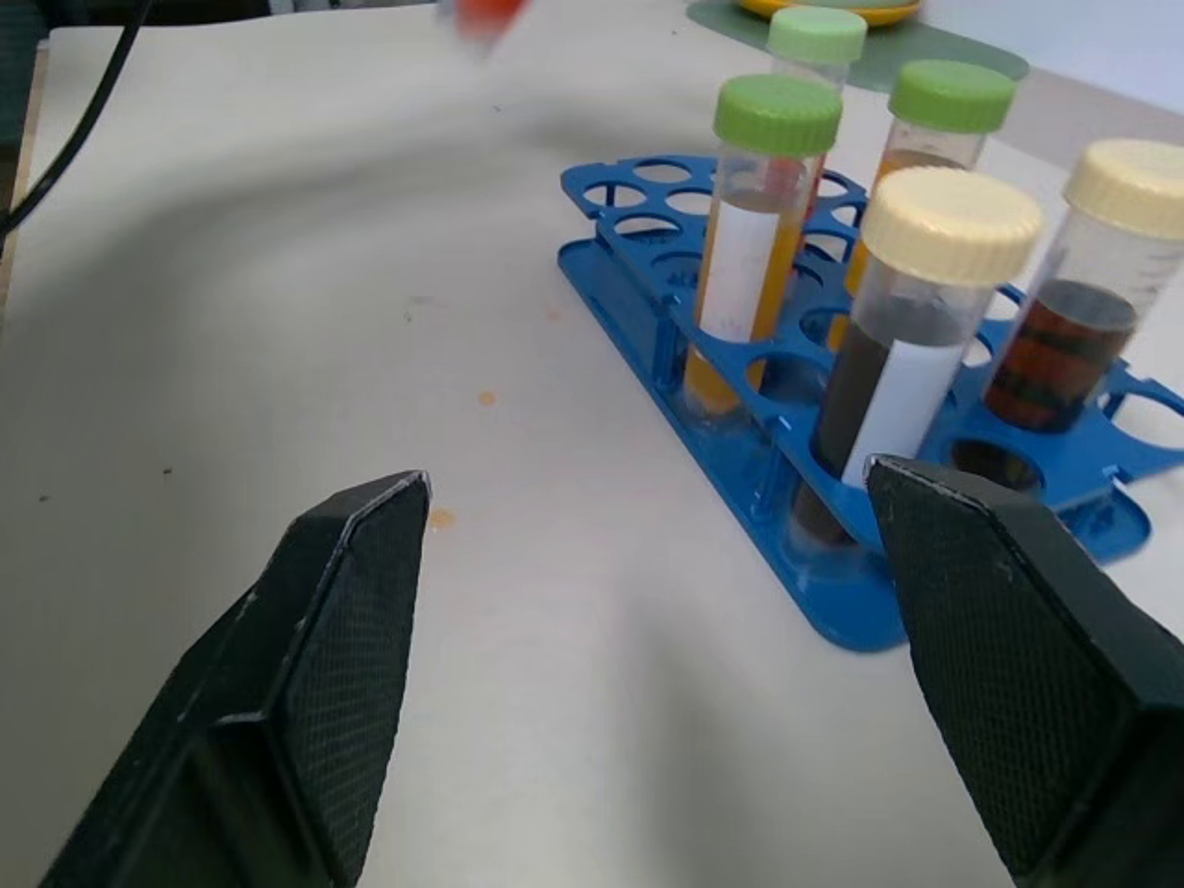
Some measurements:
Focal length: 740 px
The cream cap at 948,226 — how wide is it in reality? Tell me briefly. About 3.5 centimetres, judging by the image.
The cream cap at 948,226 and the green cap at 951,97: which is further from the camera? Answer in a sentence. The green cap is more distant.
